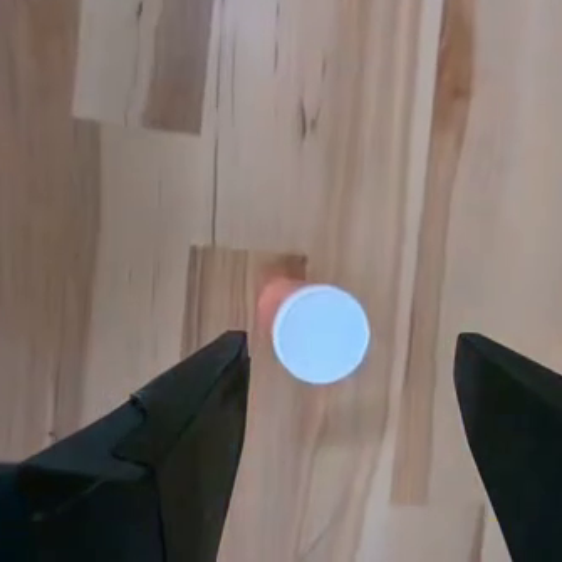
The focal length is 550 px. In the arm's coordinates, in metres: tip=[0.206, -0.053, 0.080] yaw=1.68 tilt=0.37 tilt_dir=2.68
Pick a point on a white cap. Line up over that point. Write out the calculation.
White cap: at (319, 334)
Where the gripper would land: (305, 317)
Error right in the picture ≈ 0.004 m
Error up in the picture ≈ -0.006 m
Picture right, in the arm's axes = (cos(yaw), sin(yaw)) = (cos(1.68), sin(1.68)) = (-0.109, 0.994)
Picture up, in the arm's axes = (-sin(yaw), cos(yaw)) = (-0.994, -0.109)
Move = error right × picture right + error up × picture up = 0.004 × (-0.109, 0.994) + (-0.006) × (-0.994, -0.109) = (0.006, 0.005) m
New position = tip + move = (0.206, -0.053) + (0.006, 0.005) = (0.212, -0.048) m
Length of the move = √(0.006² + 0.005²) = 0.008 m
Lined up before moving (within 0.02 m)? 0.008 < 0.02, so yes
